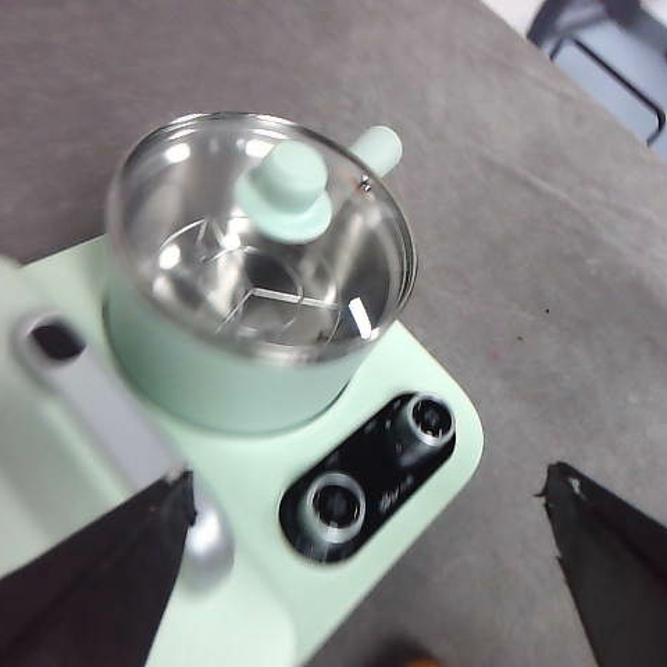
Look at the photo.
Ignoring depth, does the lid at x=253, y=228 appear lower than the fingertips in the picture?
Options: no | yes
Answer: no
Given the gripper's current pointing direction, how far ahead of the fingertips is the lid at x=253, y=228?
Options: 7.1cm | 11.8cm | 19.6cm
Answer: 19.6cm
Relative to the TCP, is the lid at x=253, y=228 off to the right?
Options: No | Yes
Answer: No
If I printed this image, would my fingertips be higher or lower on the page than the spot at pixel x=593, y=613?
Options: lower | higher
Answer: higher
